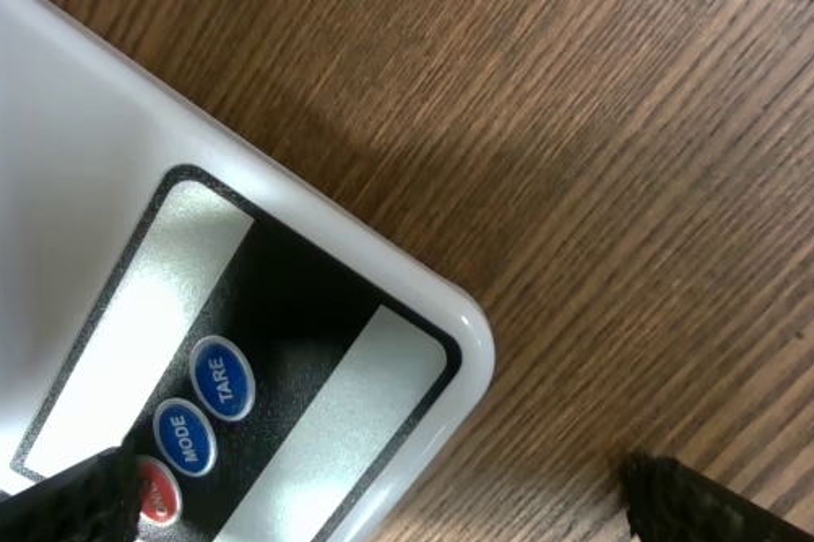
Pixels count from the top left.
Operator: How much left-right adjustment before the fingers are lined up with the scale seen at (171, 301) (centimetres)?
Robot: Left 3.6 cm.
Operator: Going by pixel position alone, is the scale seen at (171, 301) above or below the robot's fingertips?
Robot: Above.
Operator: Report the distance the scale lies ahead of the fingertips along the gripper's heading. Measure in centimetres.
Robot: 0.7 cm.
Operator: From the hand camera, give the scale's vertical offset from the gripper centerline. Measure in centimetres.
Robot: Up 3.3 cm.
